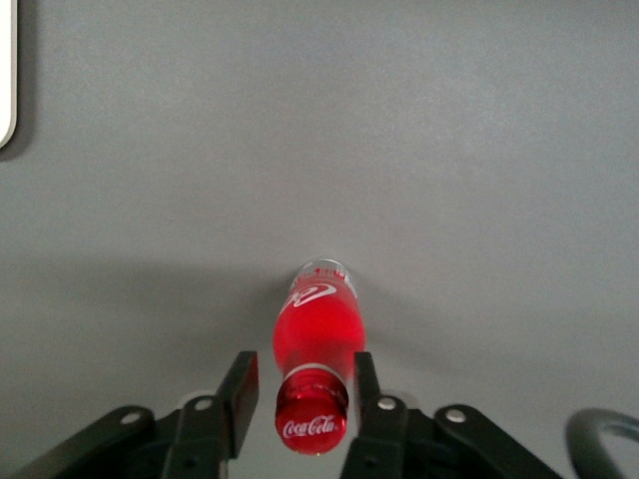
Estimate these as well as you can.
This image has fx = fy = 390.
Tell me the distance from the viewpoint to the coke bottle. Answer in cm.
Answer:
17.6
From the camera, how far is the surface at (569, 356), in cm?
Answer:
32.7
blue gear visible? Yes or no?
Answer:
no
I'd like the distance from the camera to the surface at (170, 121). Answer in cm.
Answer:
30.3
